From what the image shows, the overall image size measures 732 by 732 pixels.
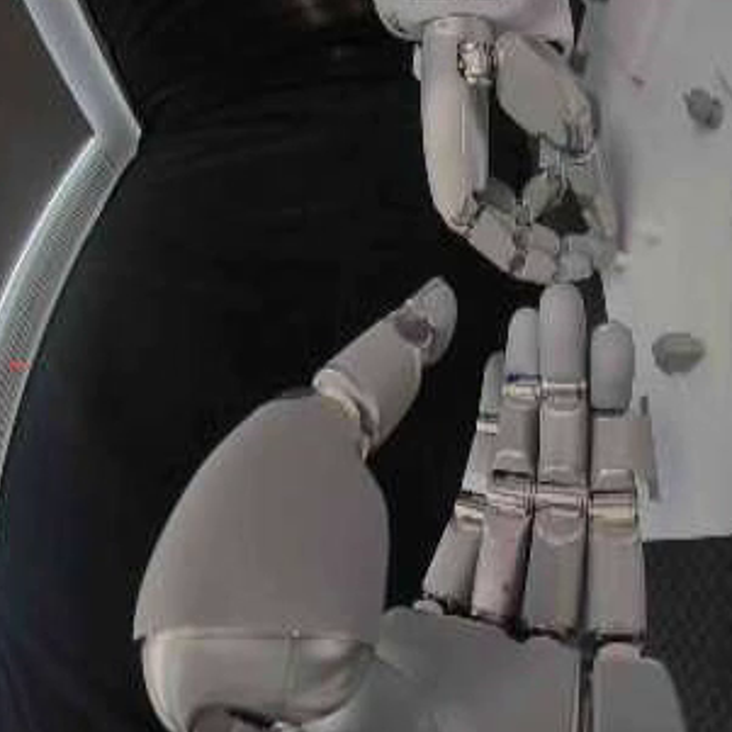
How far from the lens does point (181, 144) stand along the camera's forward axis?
1264 millimetres

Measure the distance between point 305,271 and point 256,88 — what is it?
37.22 inches

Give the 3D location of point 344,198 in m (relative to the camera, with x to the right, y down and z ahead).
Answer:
(-0.069, -0.395, 0.939)

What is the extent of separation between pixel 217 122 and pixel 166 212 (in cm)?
42.9

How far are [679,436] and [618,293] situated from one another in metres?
0.106

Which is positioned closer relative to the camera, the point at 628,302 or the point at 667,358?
the point at 667,358

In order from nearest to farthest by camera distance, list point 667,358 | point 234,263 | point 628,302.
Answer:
point 667,358
point 628,302
point 234,263

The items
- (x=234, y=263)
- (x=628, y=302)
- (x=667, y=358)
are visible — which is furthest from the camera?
(x=234, y=263)

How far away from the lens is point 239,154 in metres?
1.132

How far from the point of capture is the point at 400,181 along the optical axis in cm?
92.4

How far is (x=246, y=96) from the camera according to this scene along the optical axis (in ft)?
4.183

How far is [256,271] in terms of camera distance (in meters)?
0.889

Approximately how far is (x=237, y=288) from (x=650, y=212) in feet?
2.963

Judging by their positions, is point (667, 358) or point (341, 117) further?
point (341, 117)

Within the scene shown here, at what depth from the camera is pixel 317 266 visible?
85.7 centimetres

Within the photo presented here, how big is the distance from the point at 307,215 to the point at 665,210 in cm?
91.9

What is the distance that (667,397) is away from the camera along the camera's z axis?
0.139 metres

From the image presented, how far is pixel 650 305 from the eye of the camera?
15.9 cm

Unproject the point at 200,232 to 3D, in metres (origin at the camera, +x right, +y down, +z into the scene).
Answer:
(-0.547, -0.362, 1.008)

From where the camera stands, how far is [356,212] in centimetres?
90.7

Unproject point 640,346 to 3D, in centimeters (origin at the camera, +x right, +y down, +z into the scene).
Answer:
(17.9, -1.6, 17.1)

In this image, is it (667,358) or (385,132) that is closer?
(667,358)

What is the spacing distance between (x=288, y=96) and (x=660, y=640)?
159.3 cm
